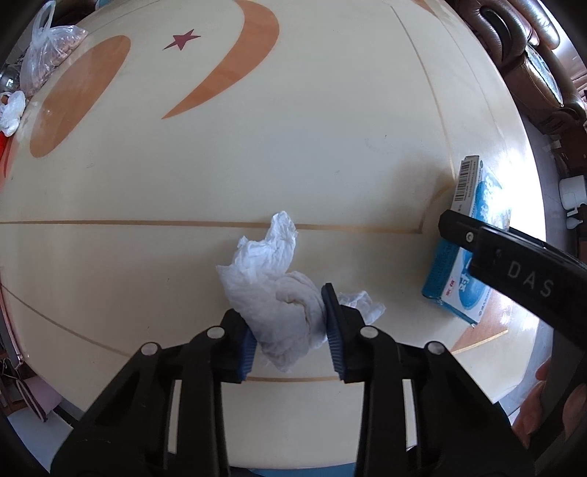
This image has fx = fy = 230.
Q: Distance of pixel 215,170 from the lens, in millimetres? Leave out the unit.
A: 133
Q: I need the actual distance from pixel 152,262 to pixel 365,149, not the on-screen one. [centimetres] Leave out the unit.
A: 16.1
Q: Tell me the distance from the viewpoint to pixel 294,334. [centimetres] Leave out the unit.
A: 8.3
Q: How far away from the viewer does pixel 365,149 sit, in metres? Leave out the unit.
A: 0.140
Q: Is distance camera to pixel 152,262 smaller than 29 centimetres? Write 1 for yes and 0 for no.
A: 1
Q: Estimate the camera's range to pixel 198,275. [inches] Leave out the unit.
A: 5.0
